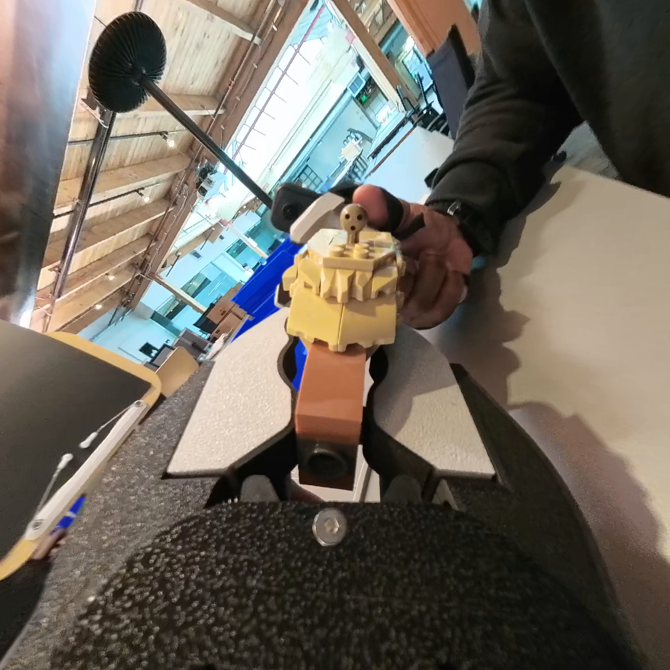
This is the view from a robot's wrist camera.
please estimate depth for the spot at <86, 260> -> 4831 millimetres
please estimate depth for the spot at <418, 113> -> 3728 millimetres
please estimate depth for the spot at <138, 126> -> 3922 millimetres
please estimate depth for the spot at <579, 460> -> 133 millimetres
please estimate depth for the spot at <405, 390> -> 82 millimetres
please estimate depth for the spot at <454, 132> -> 949 millimetres
